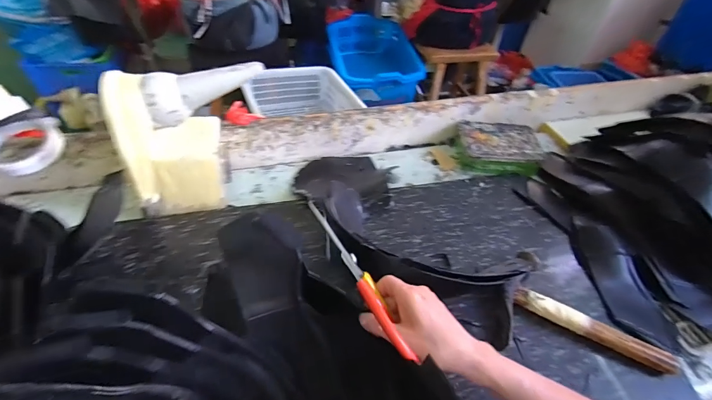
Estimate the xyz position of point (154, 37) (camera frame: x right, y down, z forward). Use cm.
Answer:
(-120.9, -97.7, 214.0)

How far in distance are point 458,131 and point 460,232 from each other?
0.27 meters

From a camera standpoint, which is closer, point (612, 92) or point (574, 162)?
point (574, 162)

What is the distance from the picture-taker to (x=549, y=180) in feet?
2.29

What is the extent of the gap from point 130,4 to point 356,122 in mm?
1906

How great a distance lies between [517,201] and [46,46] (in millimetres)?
2348

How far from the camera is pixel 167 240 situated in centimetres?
51.1

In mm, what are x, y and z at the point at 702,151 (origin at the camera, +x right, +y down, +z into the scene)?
(508, -71, 523)

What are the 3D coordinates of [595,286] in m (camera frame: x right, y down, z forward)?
(0.350, 0.126, 0.521)

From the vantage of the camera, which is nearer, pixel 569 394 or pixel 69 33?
pixel 569 394

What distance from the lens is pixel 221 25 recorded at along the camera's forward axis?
1.48m

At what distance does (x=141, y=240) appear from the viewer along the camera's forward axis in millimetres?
505

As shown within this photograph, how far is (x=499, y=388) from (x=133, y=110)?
51.5cm

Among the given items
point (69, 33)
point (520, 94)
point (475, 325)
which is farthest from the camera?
point (69, 33)

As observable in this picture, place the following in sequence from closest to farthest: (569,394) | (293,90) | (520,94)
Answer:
1. (569,394)
2. (520,94)
3. (293,90)

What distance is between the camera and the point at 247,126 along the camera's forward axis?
0.62 m

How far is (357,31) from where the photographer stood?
2.10 metres

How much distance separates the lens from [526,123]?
82.3 centimetres

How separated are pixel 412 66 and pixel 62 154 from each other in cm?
186.1

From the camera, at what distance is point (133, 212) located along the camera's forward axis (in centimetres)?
53.6

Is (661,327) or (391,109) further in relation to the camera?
(391,109)

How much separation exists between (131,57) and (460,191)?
2279mm

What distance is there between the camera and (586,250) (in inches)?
21.79
